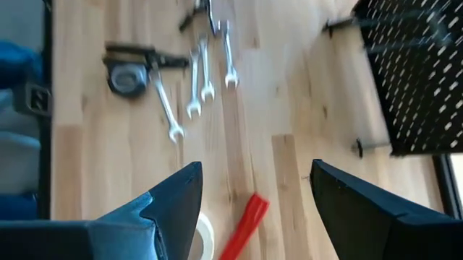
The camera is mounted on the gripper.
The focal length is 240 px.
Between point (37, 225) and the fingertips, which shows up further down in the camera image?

point (37, 225)

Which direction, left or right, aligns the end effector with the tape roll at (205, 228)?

left

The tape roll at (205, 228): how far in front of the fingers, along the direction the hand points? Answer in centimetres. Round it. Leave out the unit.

21

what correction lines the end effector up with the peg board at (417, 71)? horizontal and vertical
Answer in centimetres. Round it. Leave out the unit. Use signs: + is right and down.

27, -2

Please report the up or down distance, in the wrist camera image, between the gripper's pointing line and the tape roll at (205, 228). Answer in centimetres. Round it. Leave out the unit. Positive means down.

23

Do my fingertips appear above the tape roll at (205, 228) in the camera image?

yes

